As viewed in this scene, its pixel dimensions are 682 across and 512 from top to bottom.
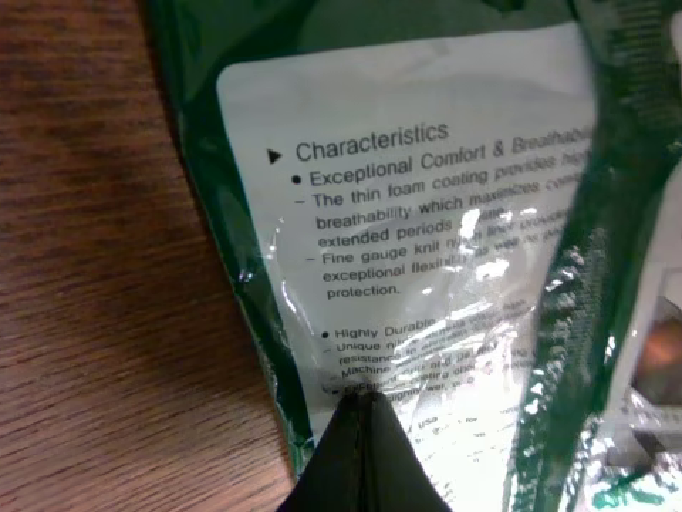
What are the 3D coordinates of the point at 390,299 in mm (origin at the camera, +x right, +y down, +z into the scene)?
(9, 8, 82)

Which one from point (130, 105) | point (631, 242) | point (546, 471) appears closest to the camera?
point (130, 105)

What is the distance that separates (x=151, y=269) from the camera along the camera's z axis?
0.213 ft

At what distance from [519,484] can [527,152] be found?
93 mm

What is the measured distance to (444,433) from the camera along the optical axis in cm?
10.5

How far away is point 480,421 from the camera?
108mm

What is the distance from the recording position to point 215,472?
87mm

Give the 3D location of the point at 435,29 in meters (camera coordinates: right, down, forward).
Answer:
(0.014, -0.034, 0.069)

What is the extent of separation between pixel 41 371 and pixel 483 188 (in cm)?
7.3

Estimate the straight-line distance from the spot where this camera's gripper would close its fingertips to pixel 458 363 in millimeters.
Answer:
24

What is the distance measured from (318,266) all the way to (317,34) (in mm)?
34

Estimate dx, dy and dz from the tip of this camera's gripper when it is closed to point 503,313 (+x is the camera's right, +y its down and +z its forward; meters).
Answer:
(0.030, -0.022, 0.001)

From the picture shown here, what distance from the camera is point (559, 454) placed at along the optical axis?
0.126 m

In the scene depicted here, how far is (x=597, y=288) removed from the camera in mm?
106

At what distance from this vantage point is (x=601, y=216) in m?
0.098

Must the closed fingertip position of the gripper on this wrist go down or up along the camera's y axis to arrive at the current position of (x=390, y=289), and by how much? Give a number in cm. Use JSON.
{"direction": "up", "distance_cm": 2.8}

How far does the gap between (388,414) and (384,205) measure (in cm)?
3.8

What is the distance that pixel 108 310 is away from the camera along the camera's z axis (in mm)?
64

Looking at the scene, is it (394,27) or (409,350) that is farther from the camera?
(409,350)

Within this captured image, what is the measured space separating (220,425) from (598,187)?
0.291 ft

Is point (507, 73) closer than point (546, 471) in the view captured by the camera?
Yes

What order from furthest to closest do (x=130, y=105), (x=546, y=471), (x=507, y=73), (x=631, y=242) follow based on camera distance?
(x=546, y=471) > (x=631, y=242) > (x=507, y=73) > (x=130, y=105)

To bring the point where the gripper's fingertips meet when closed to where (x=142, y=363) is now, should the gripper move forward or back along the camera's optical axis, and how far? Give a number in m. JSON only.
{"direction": "back", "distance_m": 0.025}

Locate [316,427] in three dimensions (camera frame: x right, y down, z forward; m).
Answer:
(-0.005, 0.034, 0.091)

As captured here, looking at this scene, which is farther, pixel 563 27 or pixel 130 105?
pixel 563 27

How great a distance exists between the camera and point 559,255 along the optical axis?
0.319 ft
